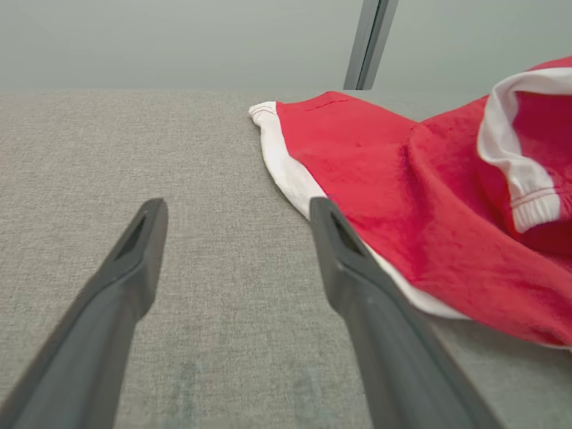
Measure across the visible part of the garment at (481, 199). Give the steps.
Actual size ≈ 13.5 cm
Edges: (437, 314), (533, 68)
Size in pixels = √((533 − 437)² + (314 − 68)²) = 264 px
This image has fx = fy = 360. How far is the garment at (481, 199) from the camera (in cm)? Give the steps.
Depth = focal length × actual size / size in pixels = 360 × 13.5 / 264 = 18.4 cm
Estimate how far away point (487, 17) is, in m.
0.669
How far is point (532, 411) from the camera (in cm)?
14.8
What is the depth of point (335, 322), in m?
0.172
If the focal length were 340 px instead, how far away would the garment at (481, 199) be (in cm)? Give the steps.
Depth = focal length × actual size / size in pixels = 340 × 13.5 / 264 = 17.4 cm
